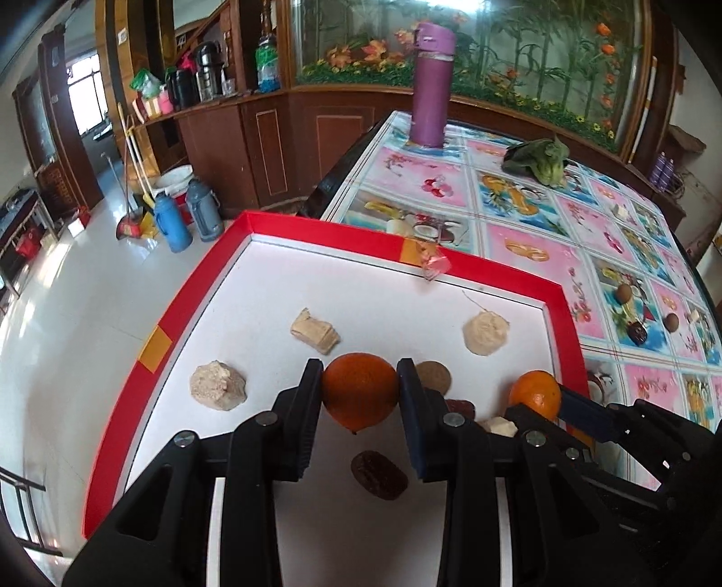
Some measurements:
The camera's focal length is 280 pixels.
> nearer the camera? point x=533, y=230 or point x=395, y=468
Point x=395, y=468.
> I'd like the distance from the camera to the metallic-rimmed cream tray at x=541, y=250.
I can't find the metallic-rimmed cream tray in this picture.
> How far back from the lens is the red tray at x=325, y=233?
20.0 cm.
